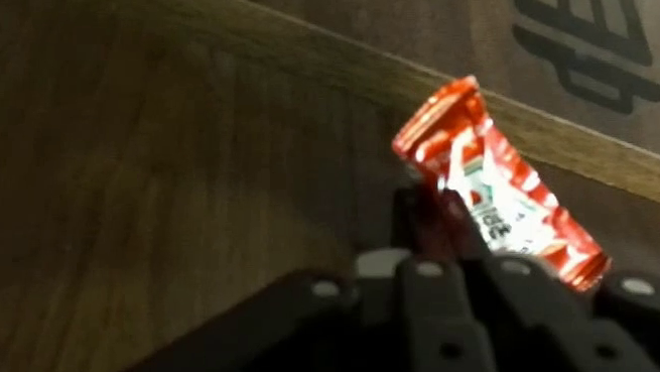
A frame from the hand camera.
Input: Judge whether the spot at [317, 160] lies more than 100 mm away from the camera.
Output: Yes
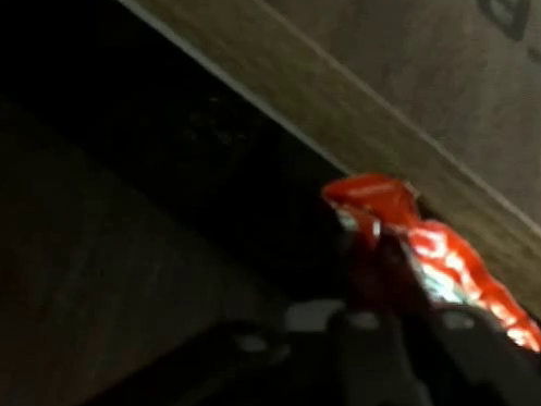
Input: Judge whether the red tomato sachet at [466, 274] lies more than 60 mm away from the camera.
Output: Yes
